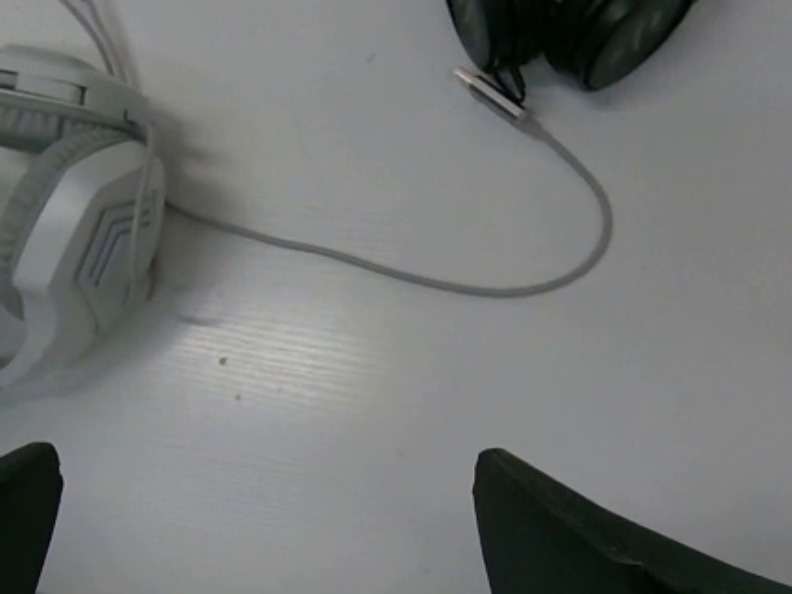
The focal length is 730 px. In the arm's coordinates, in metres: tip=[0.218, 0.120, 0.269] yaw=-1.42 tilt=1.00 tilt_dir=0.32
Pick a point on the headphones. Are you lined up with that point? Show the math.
Headphones: at (600, 23)
Going straight down, the gripper lands at: (408, 451)
Error right in the image ~ 0.100 m
Error up in the image ~ 0.197 m
Image right, in the arm's axes = (cos(yaw), sin(yaw)) = (cos(-1.42), sin(-1.42)) = (0.150, -0.989)
Image up, in the arm's axes = (-sin(yaw), cos(yaw)) = (0.989, 0.150)
Move = error right * image right + error up * image up = 0.100 * (0.150, -0.989) + 0.197 * (0.989, 0.150) = (0.210, -0.069) m
New position = tip + move = (0.218, 0.120) + (0.210, -0.069) = (0.428, 0.051) m
Distance to move = sqrt(0.210**2 + (-0.069)**2) = 0.221 m
Lined up (within 0.02 m)? 0.221 >= 0.02, so no
